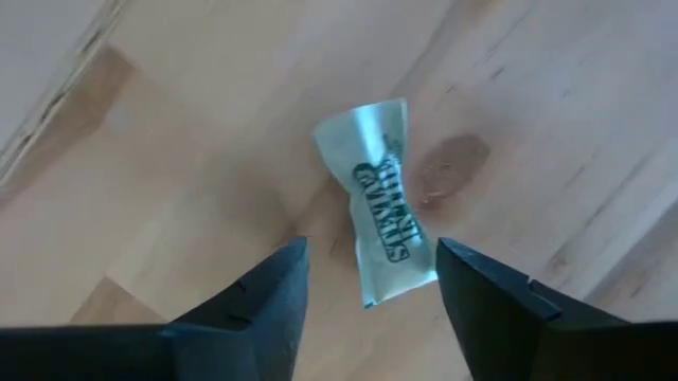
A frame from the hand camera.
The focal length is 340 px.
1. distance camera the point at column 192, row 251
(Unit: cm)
11.5
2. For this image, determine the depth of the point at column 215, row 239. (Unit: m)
0.115
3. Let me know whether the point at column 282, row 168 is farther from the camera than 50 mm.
Yes
